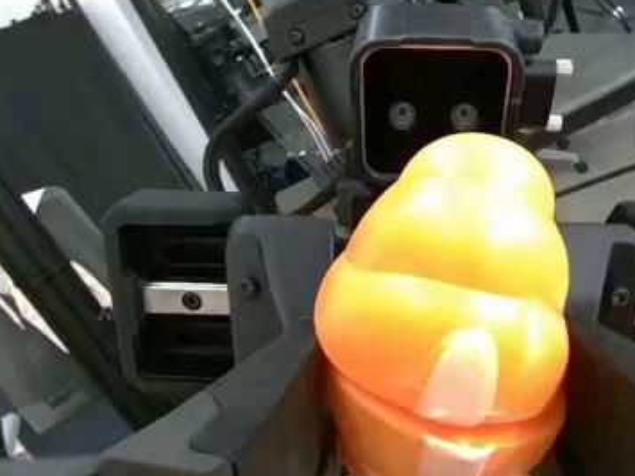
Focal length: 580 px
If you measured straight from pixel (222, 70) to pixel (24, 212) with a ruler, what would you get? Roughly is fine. 332 centimeters.
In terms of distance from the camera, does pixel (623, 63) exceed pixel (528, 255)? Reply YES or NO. YES.
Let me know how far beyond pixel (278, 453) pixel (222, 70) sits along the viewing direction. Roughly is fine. 356 centimeters.
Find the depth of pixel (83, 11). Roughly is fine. 318 centimeters.
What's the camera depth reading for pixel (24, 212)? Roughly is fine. 49 centimeters.
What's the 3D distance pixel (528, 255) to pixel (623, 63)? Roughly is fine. 106 centimeters.
